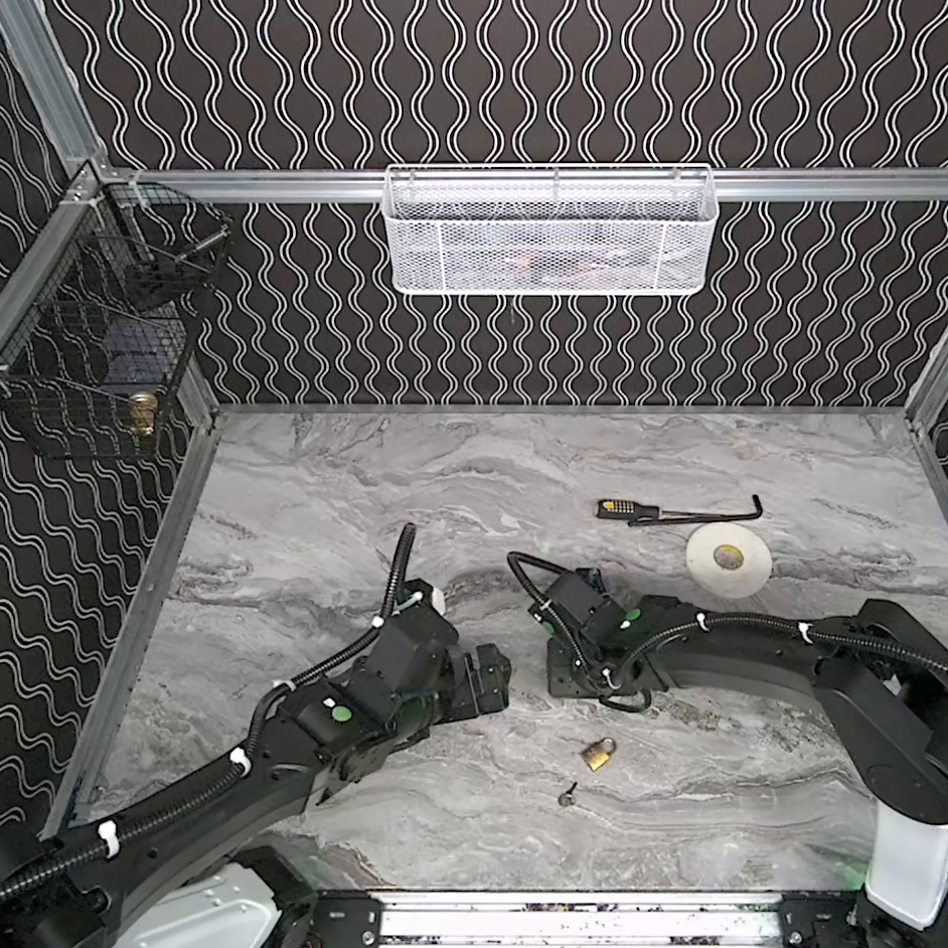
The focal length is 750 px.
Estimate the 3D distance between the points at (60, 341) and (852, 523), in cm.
106.9
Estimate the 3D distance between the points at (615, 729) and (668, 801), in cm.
9.9
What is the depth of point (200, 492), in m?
1.13
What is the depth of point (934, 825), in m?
0.50
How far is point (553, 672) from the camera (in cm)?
83.6
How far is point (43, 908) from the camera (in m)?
0.46
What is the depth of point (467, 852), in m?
0.82
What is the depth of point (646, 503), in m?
1.11
